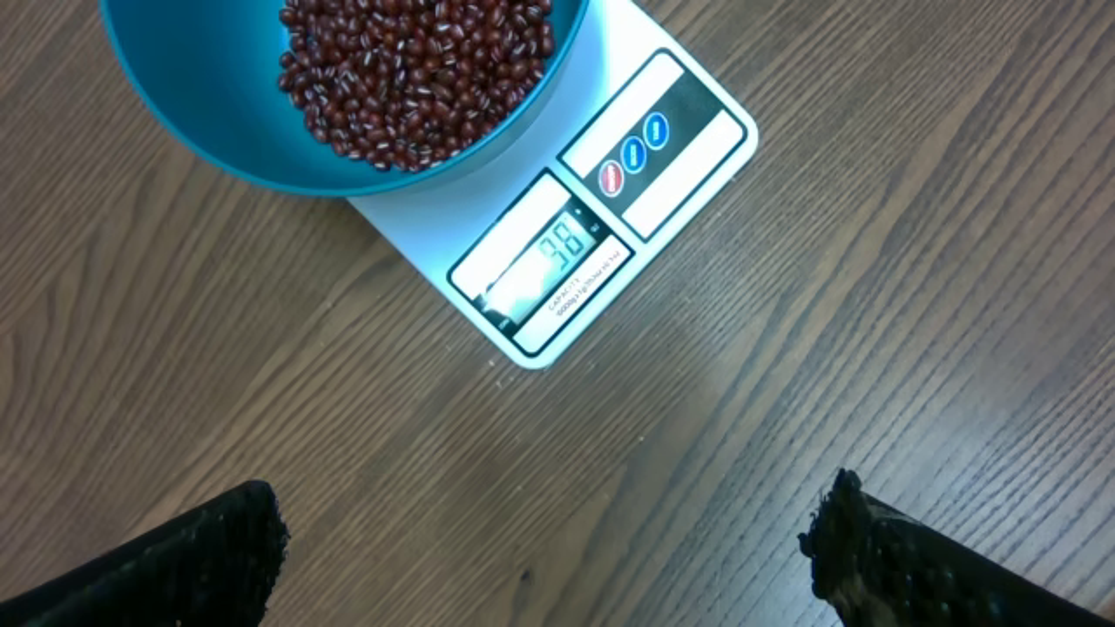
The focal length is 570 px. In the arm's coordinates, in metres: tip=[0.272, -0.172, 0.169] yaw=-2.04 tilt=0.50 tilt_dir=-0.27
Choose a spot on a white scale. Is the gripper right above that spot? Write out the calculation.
White scale: at (532, 234)
Where the gripper would land: (596, 397)
Offset right in the image: about -0.028 m
Offset up in the image: about 0.075 m
Image right, in the arm's axes = (cos(yaw), sin(yaw)) = (cos(-2.04), sin(-2.04)) = (-0.452, -0.892)
Image up, in the arm's axes = (-sin(yaw), cos(yaw)) = (0.892, -0.452)
Move = offset right * image right + offset up * image up = -0.028 * (-0.452, -0.892) + 0.075 * (0.892, -0.452) = (0.080, -0.009) m
Target = tip + move = (0.272, -0.172) + (0.080, -0.009) = (0.352, -0.181) m
Length of the move = sqrt(0.080^2 + (-0.009)^2) = 0.081 m
Lined up (within 0.02 m)? 0.081 >= 0.02, so no
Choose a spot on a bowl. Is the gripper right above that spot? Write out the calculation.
Bowl: at (199, 46)
Where the gripper would land: (596, 397)
Offset right in the image: about -0.149 m
Offset up in the image: about 0.140 m
Image right, in the arm's axes = (cos(yaw), sin(yaw)) = (cos(-2.04), sin(-2.04)) = (-0.452, -0.892)
Image up, in the arm's axes = (-sin(yaw), cos(yaw)) = (0.892, -0.452)
Move = offset right * image right + offset up * image up = -0.149 * (-0.452, -0.892) + 0.140 * (0.892, -0.452) = (0.192, 0.070) m
Target = tip + move = (0.272, -0.172) + (0.192, 0.070) = (0.464, -0.102) m
Length of the move = sqrt(0.192^2 + 0.070^2) = 0.204 m
Lined up (within 0.02 m)? 0.204 >= 0.02, so no
